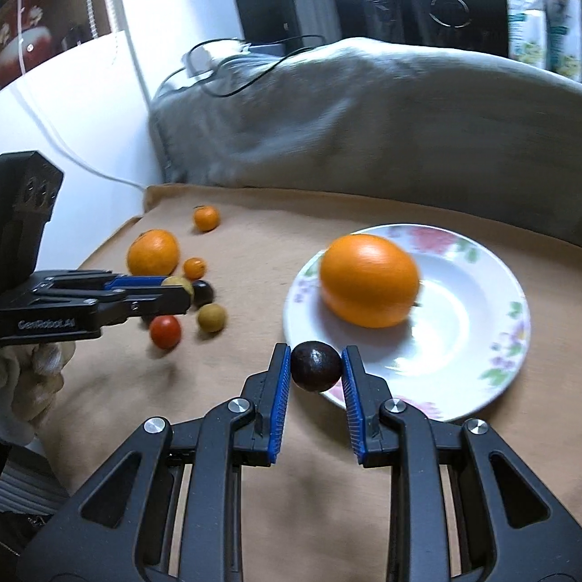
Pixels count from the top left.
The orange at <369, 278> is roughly 7.0 centimetres across.
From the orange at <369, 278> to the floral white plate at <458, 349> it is 8.6 centimetres.
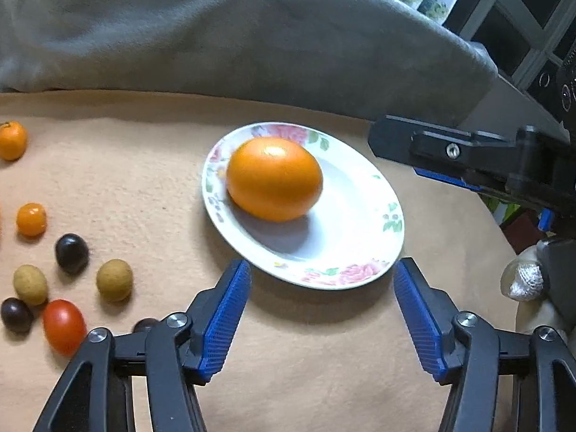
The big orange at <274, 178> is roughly 7.0 centimetres across.
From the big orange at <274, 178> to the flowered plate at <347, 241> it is 9.3 centimetres.
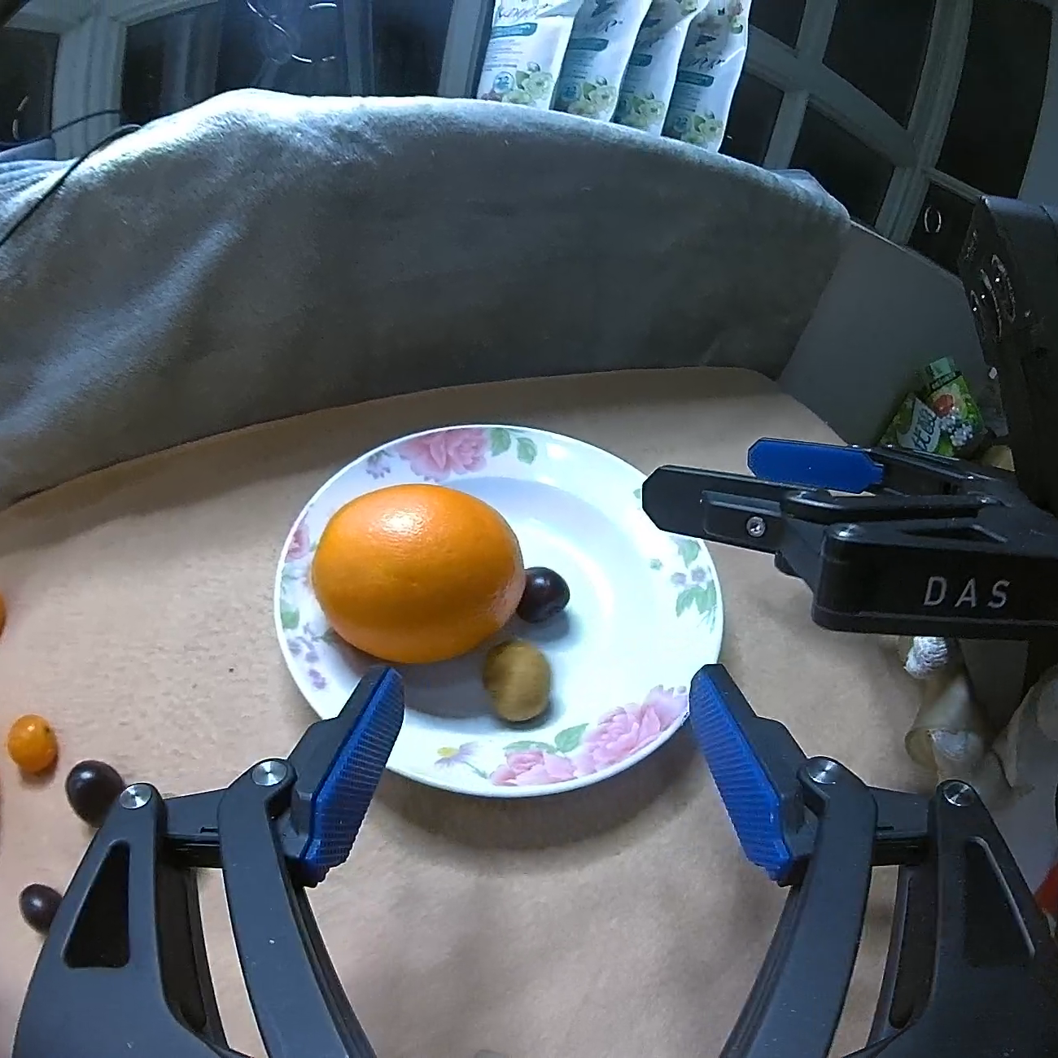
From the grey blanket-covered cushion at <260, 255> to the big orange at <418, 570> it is 16.7 centimetres.
